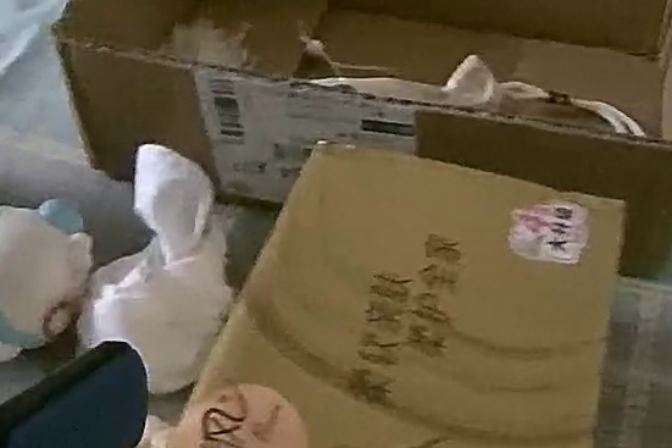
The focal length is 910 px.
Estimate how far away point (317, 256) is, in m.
0.236
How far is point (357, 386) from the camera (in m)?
0.205
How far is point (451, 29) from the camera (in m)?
0.415
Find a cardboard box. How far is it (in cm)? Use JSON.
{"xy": [388, 425], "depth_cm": 19.8}
